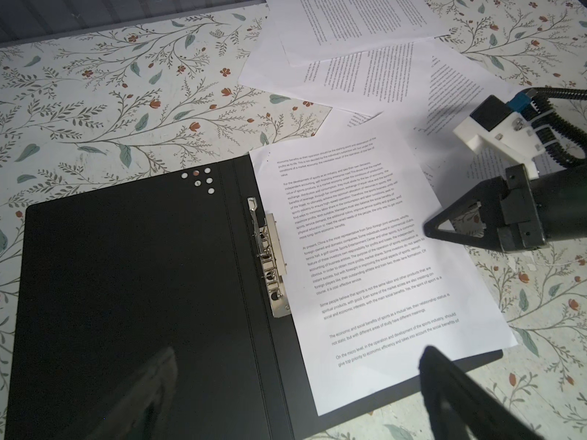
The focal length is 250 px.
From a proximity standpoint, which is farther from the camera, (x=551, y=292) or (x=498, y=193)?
(x=551, y=292)

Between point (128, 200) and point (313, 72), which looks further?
point (313, 72)

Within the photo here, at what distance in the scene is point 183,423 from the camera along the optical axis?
0.774 feet

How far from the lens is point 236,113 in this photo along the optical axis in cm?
37.0

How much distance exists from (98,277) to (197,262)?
0.358 feet

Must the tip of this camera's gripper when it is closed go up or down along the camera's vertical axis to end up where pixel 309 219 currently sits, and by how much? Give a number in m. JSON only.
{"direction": "up", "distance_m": 0.052}

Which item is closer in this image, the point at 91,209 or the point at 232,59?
the point at 91,209

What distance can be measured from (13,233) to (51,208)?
0.154 feet

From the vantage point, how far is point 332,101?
38.1cm

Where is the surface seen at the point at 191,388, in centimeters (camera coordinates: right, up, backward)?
(-10.1, -15.6, -24.6)

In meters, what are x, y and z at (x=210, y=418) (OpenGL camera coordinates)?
(-0.080, -0.178, -0.238)

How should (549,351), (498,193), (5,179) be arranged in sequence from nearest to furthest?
(498,193) → (549,351) → (5,179)

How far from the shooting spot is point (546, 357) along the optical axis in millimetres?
262

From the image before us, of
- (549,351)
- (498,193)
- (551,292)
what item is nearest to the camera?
(498,193)

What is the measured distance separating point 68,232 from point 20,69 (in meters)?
0.296

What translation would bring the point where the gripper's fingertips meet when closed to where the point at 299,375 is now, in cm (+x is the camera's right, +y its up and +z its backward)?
(0.6, -9.7, -15.7)

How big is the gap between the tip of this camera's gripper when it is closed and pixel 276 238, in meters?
0.185

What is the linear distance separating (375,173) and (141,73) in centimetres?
39.0

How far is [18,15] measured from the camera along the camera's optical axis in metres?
0.418

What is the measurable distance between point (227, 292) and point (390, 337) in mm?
184

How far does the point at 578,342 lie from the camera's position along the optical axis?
10.54 inches

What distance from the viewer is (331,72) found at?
1.321ft

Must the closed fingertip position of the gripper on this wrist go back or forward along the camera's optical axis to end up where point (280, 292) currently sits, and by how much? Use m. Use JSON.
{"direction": "forward", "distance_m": 0.184}

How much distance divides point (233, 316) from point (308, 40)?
1.406 ft

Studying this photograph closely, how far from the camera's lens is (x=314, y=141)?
1.151 feet

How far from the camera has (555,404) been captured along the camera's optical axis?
24.7 centimetres

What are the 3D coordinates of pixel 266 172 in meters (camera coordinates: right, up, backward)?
(-0.036, 0.060, -0.332)
